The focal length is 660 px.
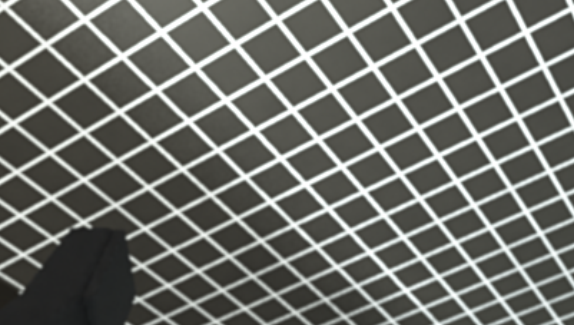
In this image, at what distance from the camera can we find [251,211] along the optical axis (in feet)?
1.768

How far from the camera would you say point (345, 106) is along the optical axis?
1.531 ft

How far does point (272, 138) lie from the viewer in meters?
0.487

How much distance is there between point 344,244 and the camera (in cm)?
56.7

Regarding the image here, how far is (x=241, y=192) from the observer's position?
1.721 ft

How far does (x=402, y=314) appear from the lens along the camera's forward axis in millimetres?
635
